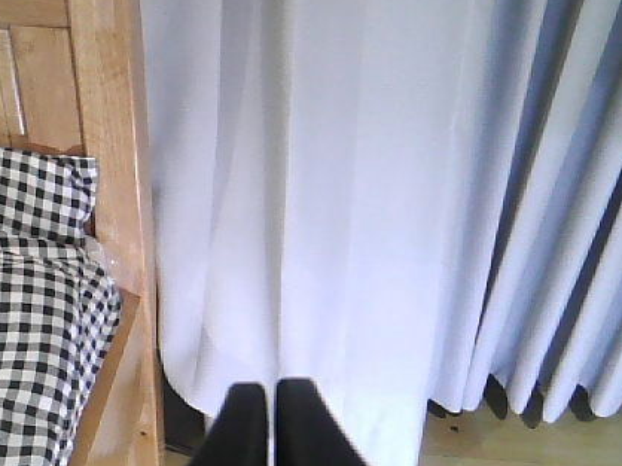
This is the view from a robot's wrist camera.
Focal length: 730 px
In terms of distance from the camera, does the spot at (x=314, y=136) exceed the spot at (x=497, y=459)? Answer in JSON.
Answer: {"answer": false}
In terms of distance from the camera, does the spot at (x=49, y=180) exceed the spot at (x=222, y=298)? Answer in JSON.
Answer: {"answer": false}
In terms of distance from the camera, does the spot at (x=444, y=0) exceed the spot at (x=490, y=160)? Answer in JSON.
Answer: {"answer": false}
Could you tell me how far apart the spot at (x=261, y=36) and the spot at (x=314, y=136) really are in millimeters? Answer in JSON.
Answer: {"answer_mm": 134}
